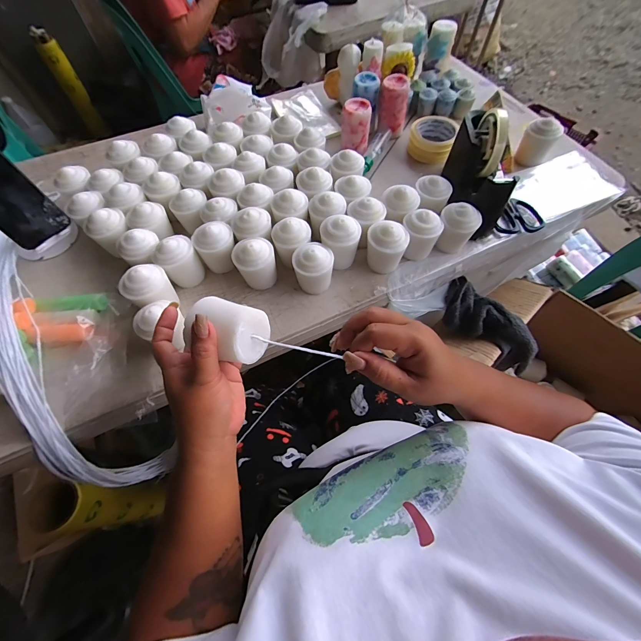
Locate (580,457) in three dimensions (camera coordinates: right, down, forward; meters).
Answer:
(0.215, 0.113, 0.254)

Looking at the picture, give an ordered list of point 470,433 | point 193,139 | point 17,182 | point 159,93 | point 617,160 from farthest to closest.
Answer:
point 617,160, point 159,93, point 193,139, point 17,182, point 470,433

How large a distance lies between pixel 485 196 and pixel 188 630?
0.586 m

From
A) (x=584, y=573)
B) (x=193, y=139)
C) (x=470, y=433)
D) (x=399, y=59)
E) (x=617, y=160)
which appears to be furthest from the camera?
(x=617, y=160)

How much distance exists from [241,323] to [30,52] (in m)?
2.213

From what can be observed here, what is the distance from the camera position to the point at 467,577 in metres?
0.182

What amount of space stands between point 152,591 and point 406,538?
0.708 feet

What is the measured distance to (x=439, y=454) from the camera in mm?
258

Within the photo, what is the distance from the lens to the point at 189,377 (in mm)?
254

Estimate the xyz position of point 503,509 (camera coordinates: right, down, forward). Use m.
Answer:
(0.124, 0.128, 0.208)

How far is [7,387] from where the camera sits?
1.195 ft

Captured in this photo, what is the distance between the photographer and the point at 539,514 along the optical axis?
0.654 ft

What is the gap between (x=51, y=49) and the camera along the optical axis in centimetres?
144.3

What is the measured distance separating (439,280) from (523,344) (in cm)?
18.4

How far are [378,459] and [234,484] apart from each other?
140mm

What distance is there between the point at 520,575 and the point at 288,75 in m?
1.306

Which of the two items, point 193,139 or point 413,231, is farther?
point 193,139

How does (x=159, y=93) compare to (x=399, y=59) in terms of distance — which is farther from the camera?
(x=159, y=93)

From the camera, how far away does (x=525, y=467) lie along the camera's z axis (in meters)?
0.225

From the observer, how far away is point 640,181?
1.700m

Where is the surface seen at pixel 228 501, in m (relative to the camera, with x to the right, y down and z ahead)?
(-0.084, 0.166, 0.282)

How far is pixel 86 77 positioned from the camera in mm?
1611

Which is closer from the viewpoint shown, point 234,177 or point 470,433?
point 470,433
